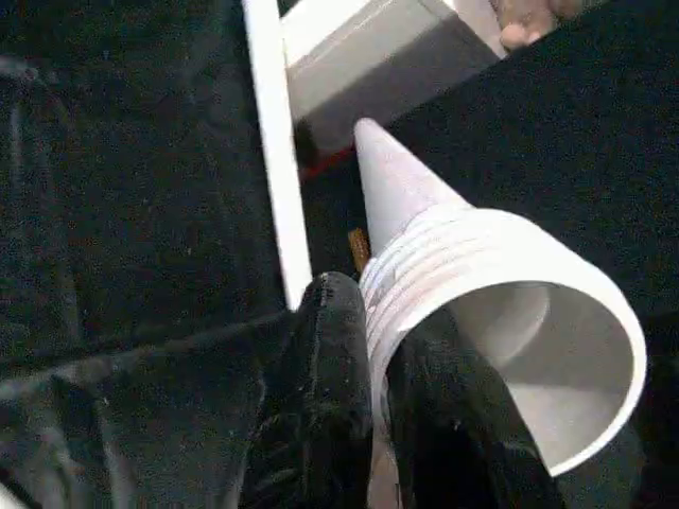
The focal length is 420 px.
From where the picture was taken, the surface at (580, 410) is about 12.0 centimetres away.
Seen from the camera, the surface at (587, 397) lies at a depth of 12.0 centimetres.
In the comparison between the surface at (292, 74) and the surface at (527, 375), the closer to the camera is the surface at (527, 375).
